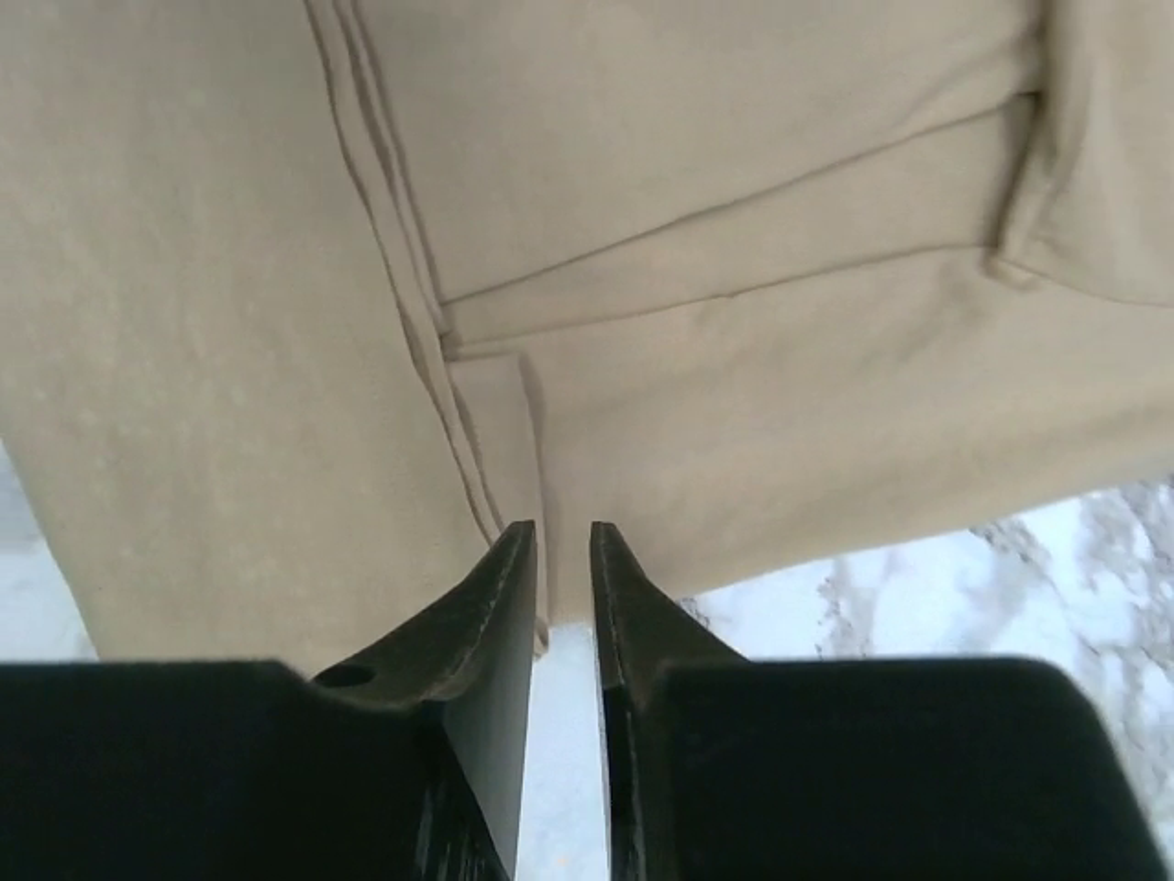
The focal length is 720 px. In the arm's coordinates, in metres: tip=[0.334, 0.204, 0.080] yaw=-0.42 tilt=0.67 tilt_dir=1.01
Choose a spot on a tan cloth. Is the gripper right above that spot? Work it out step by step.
Tan cloth: pixel (764, 285)
Spot straight below the gripper: (547, 472)
Gap right in the picture ~ 0.062 m
Gap up in the picture ~ 0.052 m
Picture right, in the arm's axes = (cos(yaw), sin(yaw)) = (cos(-0.42), sin(-0.42)) = (0.913, -0.408)
Picture up, in the arm's axes = (-sin(yaw), cos(yaw)) = (0.408, 0.913)
Move = gap right * picture right + gap up * picture up = 0.062 * (0.913, -0.408) + 0.052 * (0.408, 0.913) = (0.078, 0.022) m
Target = tip + move = (0.334, 0.204) + (0.078, 0.022) = (0.412, 0.226) m
Length of the move = sqrt(0.078**2 + 0.022**2) = 0.081 m
Lined up (within 0.02 m)? 0.081 >= 0.02, so no
